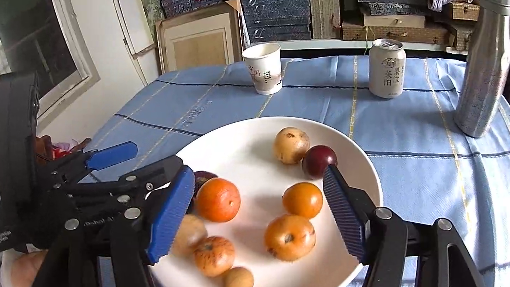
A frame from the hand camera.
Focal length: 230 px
Operator: Treating the image as a 2D array with row 0 at the bottom, is the paper cup in a higher-numbered row than the round tan fruit at 290,236?
a. yes
b. no
Robot: a
Operator: To get the round tan fruit at 290,236 sharp after focusing on the paper cup, would the focus have to move farther out?
a. yes
b. no
Robot: b
Operator: Would the round tan fruit at 290,236 need a longer hook than the paper cup to pull it in to the camera?
a. yes
b. no
Robot: b
Operator: If a horizontal line swept down the image from its top edge, which would it touch first, the round tan fruit at 290,236 or the paper cup?
a. the round tan fruit
b. the paper cup
Robot: b
